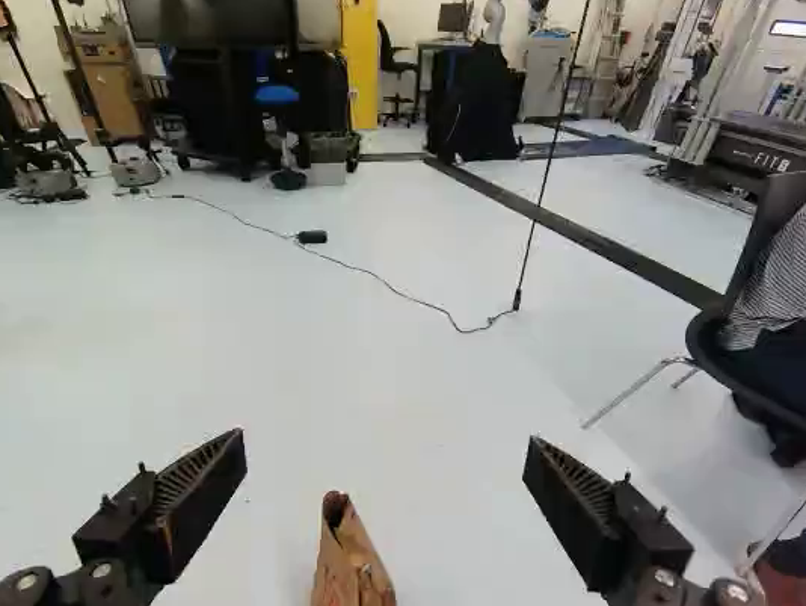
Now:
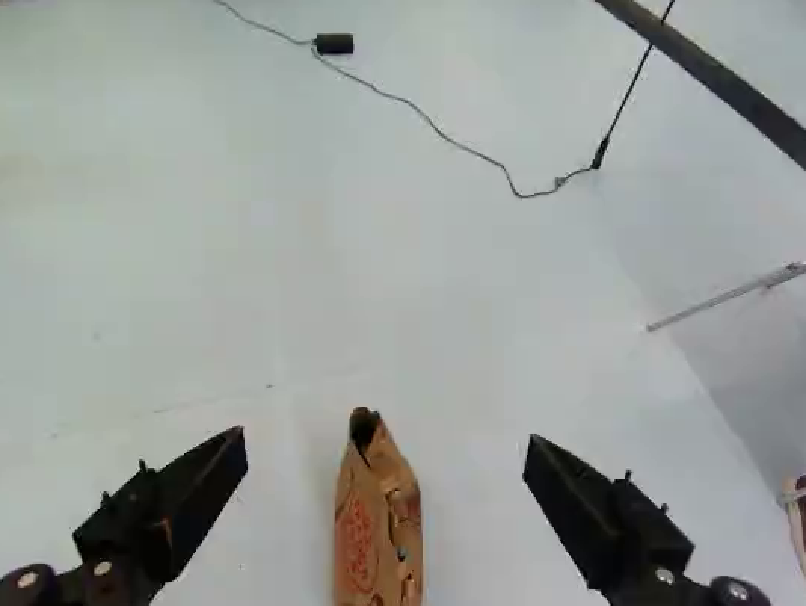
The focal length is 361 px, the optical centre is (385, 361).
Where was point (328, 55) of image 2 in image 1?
[307, 244]
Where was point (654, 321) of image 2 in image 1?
[585, 419]
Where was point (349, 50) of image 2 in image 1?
[323, 241]
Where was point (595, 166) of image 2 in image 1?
[515, 309]
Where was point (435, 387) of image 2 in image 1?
[404, 491]
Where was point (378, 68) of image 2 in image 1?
[346, 251]
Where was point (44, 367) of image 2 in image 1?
[27, 497]
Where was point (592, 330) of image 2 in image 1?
[535, 431]
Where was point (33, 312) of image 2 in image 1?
[27, 445]
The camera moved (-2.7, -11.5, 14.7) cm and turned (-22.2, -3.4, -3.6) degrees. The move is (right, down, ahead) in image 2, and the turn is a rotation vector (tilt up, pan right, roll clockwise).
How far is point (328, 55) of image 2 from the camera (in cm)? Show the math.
In image 1: (307, 244)
Lens distortion: small
With the camera's turn undone = (307, 244) rotated by (22.2, 3.4, 3.6) degrees = (327, 54)
Disparity in x = 327 − 328 = -1 px, too small to triangulate
Depth ≈ 178.7 cm
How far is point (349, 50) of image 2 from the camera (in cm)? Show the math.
In image 1: (323, 241)
Lens distortion: small
With the camera's turn undone = (323, 241) rotated by (22.2, 3.4, 3.6) degrees = (347, 50)
Disparity in x = 347 − 349 = -2 px, too small to triangulate
Depth ≈ 178.0 cm
